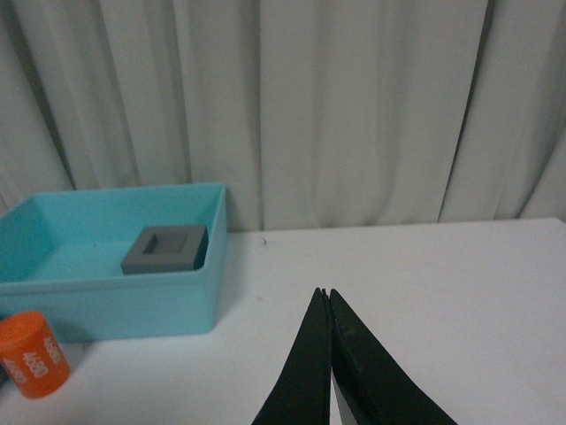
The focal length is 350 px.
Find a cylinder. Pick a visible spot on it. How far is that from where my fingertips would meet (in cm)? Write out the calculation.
Where the fingertips would meet: at (311, 296), depth ≈ 10.0 cm
Cylinder: at (33, 355), depth ≈ 34.1 cm
Forward = object depth − fingertip depth = 34.1 − 10.0 = 24.1 cm
Right of the fingertips ≈ -25.3 cm
Down from the fingertips ≈ 11.3 cm
Distance = √(forward² + right² + down²) = √(24.1² + (-25.3)² + 11.3²) = 36.7 cm
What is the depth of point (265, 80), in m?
0.49
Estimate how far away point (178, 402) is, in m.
0.36
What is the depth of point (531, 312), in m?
0.46
